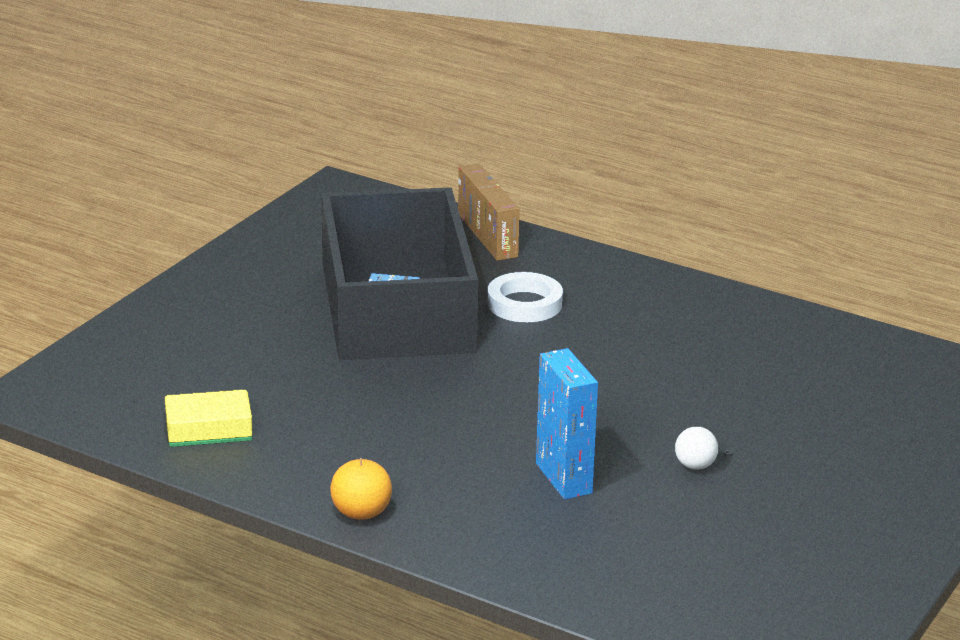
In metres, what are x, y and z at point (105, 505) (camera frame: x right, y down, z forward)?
(-0.752, 0.373, 4.557)

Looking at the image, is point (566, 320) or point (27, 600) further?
point (27, 600)

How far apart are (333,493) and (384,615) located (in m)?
1.416

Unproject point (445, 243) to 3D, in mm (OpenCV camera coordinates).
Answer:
(-53, -118, 3493)

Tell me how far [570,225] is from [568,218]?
0.127 ft

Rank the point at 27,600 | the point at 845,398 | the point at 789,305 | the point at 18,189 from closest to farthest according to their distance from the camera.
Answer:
the point at 845,398 < the point at 789,305 < the point at 27,600 < the point at 18,189

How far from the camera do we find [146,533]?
447.4 centimetres

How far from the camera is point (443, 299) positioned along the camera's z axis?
322.6 cm

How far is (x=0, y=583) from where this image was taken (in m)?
4.321

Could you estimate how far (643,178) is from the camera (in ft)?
19.412

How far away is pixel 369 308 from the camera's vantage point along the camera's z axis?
321.7 centimetres

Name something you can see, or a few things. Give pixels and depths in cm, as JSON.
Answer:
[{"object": "sponge", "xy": [208, 418], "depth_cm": 303.6}]

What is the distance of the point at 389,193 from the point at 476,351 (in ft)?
1.069

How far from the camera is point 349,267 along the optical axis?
137.47 inches

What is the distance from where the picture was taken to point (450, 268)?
344.4 centimetres

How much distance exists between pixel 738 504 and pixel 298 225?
0.996m

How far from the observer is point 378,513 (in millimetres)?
2888

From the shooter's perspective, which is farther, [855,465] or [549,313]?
[549,313]
